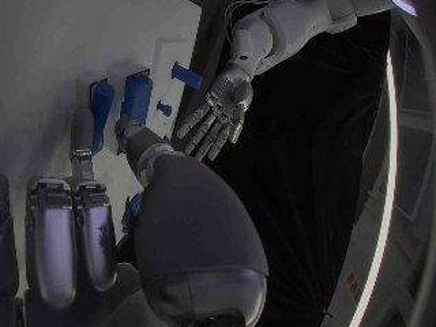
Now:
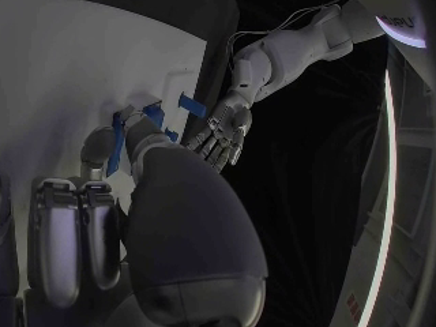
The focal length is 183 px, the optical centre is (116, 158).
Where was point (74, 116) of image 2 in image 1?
[48, 90]
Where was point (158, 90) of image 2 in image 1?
[148, 58]
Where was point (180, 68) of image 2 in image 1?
[173, 35]
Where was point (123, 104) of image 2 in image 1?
[104, 73]
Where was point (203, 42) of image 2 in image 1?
[198, 9]
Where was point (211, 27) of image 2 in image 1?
out of view
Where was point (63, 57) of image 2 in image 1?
[29, 23]
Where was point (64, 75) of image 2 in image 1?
[32, 44]
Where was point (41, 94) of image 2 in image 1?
[6, 68]
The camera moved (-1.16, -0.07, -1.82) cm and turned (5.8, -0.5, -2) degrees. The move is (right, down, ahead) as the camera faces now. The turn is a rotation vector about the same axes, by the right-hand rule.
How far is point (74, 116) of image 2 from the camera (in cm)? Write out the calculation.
Match in image 1: (48, 90)
Lens distortion: too large to triangulate
Depth ≈ 13.8 cm
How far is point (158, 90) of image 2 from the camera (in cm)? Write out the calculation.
Match in image 1: (148, 58)
Lens distortion: too large to triangulate
Depth ≈ 22.9 cm
